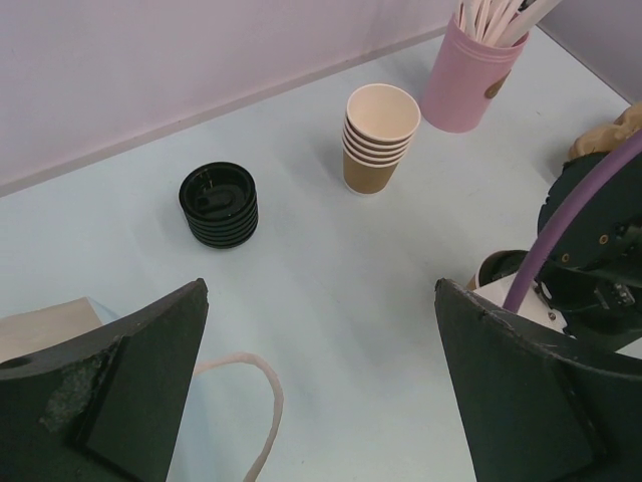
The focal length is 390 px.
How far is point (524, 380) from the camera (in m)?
0.085
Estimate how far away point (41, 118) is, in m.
0.499
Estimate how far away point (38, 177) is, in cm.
54.9
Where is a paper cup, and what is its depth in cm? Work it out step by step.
Position in the image: (384, 112)
Edges: (346, 114), (420, 114)
Size in pixels = 420 - 346 = 74 px
True size ~ 8.9 cm
Distance = focal length * true size / size in pixels = 390 * 8.9 / 74 = 46.9 cm
